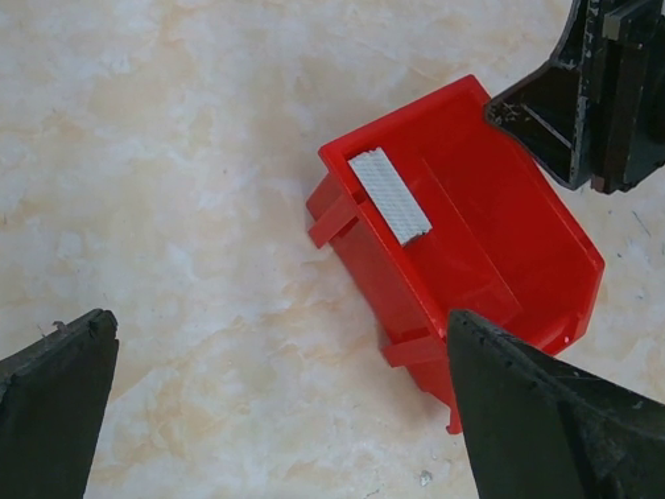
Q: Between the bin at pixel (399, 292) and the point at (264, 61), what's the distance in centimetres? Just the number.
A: 19.8
